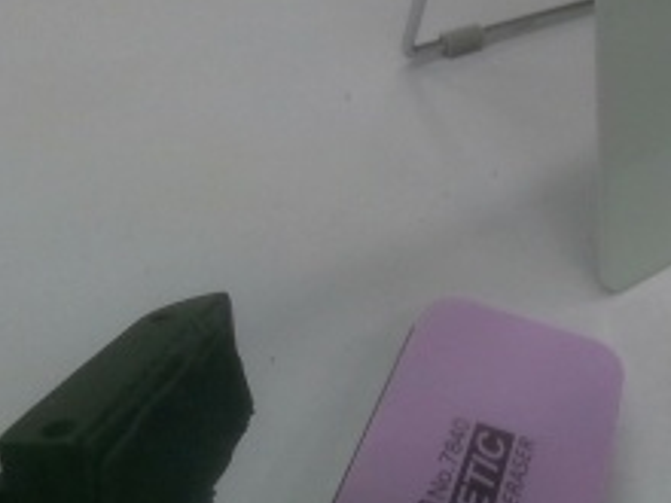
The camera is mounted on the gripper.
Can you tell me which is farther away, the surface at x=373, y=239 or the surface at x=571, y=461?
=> the surface at x=373, y=239
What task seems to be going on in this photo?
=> A gripper seems to be reaching toward an eraser, perhaps to pick it up.
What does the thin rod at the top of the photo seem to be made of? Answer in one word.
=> Metal
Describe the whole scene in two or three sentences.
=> A pale, whitish surface holds a purple eraser with dark printed lettering near the bottom. A dark, chunky gripper-like part enters from the lower left. A pale panel stands at the right edge, and a thin metal rod with a small sleeve is at the top.
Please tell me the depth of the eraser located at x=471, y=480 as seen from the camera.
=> 13.0 cm
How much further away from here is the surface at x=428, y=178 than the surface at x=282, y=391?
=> 5.5 cm
